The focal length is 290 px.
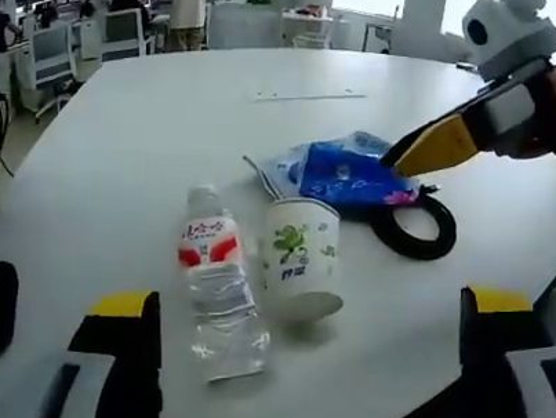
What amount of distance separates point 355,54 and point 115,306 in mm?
1273

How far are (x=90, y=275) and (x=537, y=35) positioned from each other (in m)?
0.42

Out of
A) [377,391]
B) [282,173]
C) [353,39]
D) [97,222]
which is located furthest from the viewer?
[353,39]

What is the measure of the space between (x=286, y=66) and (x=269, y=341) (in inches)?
31.60

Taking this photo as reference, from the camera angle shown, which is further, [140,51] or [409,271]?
[140,51]

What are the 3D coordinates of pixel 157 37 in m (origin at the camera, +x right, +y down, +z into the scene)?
(-1.259, -1.633, 2.366)

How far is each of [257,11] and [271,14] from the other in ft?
0.29

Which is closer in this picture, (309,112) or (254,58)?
(309,112)

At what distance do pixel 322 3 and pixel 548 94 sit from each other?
5250mm

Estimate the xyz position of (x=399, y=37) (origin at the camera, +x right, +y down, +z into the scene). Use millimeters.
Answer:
(1419, -2001, 2795)

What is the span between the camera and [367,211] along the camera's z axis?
32.3cm

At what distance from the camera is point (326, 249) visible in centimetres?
21.0

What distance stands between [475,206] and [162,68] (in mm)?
880

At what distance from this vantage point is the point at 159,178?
352 mm

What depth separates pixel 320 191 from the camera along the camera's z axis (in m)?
0.31

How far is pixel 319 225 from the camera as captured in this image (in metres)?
0.22

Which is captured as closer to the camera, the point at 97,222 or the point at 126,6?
the point at 97,222

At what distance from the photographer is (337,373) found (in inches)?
7.35

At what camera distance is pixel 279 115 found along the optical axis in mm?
522

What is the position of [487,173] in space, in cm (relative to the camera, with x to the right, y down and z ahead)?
(35.8, -5.0, 40.4)

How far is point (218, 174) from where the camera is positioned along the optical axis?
36.6cm

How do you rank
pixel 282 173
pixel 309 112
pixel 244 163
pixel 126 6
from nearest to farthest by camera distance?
pixel 282 173
pixel 244 163
pixel 309 112
pixel 126 6

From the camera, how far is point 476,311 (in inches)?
3.25
